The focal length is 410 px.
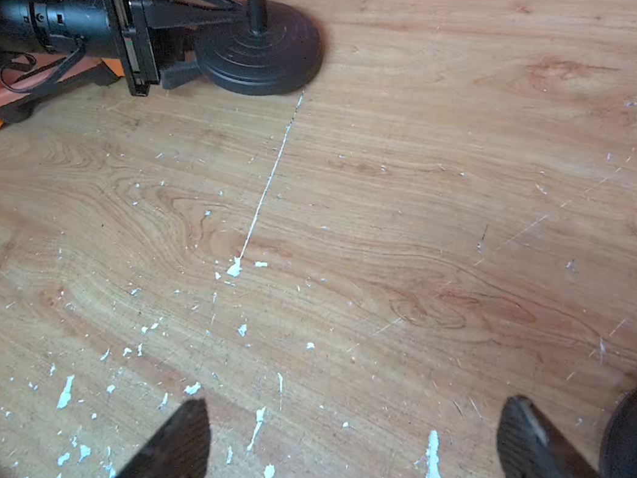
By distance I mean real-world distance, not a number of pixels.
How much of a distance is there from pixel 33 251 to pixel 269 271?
9.46 inches

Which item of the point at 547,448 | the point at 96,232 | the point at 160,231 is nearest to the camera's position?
the point at 547,448

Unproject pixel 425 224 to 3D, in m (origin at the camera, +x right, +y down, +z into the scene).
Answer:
(0.073, -0.010, 0.273)

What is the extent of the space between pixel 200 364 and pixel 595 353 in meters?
0.24

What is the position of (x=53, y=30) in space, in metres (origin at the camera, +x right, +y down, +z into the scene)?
(-0.205, -0.152, 0.323)

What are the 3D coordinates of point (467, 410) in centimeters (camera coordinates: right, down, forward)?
(8.0, 8.4, 22.3)

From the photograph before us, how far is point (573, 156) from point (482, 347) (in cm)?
13.3

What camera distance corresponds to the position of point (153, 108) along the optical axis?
430 mm

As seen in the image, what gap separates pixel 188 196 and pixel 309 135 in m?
0.12

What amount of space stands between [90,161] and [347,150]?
27.1 cm

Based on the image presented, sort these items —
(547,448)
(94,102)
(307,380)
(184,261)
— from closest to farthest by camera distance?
(547,448) < (307,380) < (184,261) < (94,102)

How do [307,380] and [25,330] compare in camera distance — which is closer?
[307,380]

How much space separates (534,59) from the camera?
293 mm

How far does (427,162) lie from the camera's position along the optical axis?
291mm

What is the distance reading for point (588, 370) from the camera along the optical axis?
0.21 meters

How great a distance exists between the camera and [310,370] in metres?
0.26

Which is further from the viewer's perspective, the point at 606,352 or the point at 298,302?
the point at 298,302

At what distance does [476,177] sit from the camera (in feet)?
0.90

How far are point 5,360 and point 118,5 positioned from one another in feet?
0.88

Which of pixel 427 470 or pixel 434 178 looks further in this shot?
pixel 434 178

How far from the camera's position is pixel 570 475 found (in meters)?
0.07

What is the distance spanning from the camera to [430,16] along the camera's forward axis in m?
0.35

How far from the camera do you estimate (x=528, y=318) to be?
0.748 ft
